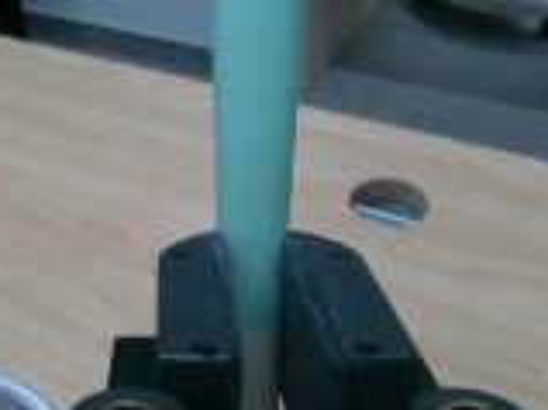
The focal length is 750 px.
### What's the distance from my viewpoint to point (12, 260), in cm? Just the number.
45.0

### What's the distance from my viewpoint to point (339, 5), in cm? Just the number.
180.3

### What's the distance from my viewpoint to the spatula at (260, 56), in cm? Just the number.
8.5

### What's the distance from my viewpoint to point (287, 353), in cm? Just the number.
10.0

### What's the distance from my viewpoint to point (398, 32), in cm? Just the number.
199.3

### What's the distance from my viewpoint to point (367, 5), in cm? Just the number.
200.1

